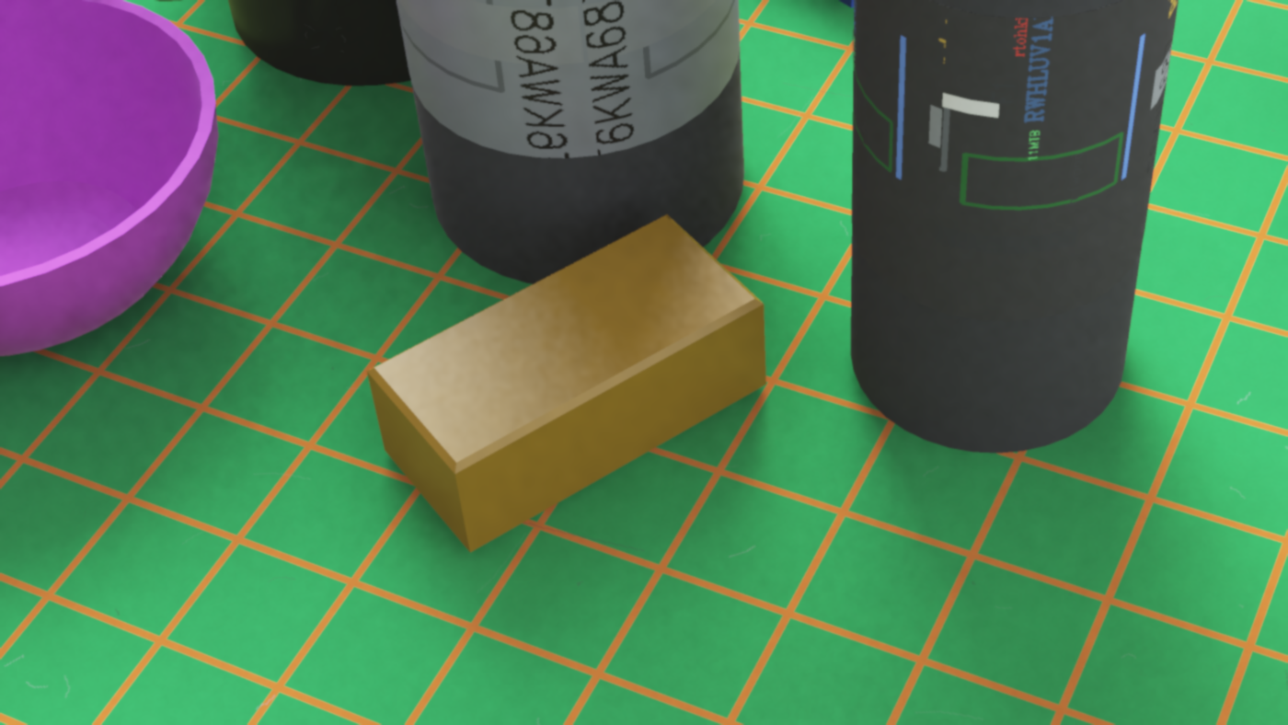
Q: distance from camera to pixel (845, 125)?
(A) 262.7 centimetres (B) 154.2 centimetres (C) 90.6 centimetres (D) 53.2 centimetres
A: D
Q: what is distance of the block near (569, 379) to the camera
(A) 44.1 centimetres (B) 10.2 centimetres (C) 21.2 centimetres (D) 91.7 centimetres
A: A
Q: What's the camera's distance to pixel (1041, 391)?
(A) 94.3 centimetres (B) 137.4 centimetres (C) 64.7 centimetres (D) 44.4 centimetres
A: D
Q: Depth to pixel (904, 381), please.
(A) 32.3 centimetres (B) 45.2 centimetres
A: B
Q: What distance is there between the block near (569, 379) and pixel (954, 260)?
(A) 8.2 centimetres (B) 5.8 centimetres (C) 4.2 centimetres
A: A
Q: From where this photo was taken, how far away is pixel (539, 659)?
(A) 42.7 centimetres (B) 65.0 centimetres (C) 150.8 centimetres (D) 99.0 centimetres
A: A
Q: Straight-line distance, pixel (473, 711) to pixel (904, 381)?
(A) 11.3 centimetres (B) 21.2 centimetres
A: A
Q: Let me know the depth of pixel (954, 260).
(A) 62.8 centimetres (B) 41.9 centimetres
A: B
